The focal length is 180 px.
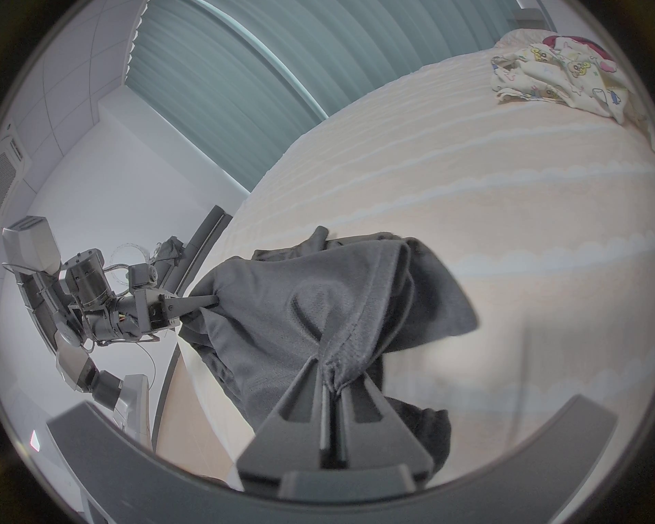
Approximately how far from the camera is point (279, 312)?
0.155 metres

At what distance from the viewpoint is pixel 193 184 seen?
5.774 ft

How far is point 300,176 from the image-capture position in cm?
45.5

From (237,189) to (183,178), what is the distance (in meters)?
0.727

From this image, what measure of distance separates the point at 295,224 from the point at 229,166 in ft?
7.779

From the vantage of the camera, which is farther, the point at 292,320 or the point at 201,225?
the point at 201,225

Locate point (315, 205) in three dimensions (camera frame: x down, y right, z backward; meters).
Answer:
(-0.094, -0.020, -0.285)

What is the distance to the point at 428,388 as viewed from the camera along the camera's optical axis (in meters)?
0.076

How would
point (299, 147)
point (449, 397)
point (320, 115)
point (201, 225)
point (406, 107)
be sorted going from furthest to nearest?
point (201, 225) → point (320, 115) → point (299, 147) → point (406, 107) → point (449, 397)

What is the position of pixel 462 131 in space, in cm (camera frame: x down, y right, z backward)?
(-16.6, 17.2, -15.7)

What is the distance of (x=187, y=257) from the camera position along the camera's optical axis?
1.666 meters

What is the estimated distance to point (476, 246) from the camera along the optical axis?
9.8 cm

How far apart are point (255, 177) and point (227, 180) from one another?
402mm

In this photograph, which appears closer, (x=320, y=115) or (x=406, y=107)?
(x=406, y=107)

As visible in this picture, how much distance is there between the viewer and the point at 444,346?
83 millimetres

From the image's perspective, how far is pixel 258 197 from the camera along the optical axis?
69.3 cm

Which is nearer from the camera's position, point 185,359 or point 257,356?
point 257,356

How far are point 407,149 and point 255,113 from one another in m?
1.840

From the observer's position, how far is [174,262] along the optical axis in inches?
60.82

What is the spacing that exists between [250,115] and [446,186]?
1.985 meters

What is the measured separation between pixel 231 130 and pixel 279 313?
2215 millimetres

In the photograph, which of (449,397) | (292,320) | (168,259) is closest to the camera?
(449,397)

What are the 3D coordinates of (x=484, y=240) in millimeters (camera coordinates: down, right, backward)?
(-14, 107, -96)
